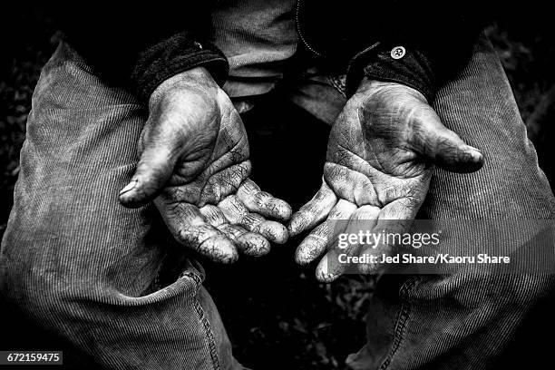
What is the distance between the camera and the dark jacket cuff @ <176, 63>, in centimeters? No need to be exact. 81
